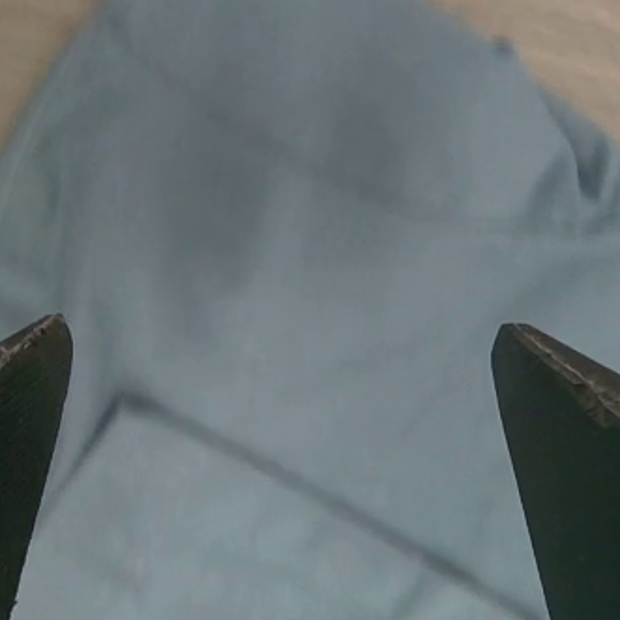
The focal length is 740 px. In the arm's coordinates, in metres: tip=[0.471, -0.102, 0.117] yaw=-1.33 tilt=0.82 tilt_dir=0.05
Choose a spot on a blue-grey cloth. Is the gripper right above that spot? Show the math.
Blue-grey cloth: at (285, 191)
Where the gripper would land: (234, 276)
Error right in the picture ≈ 0.017 m
Error up in the picture ≈ 0.028 m
Picture right, in the arm's axes = (cos(yaw), sin(yaw)) = (cos(-1.33), sin(-1.33)) = (0.238, -0.971)
Picture up, in the arm's axes = (-sin(yaw), cos(yaw)) = (0.971, 0.238)
Move = error right × picture right + error up × picture up = 0.017 × (0.238, -0.971) + 0.028 × (0.971, 0.238) = (0.031, -0.010) m
New position = tip + move = (0.471, -0.102) + (0.031, -0.010) = (0.502, -0.112) m
Distance to move = √(0.031² + (-0.010)²) = 0.033 m
Lined up (within 0.02 m)? 0.033 ≥ 0.02, so no
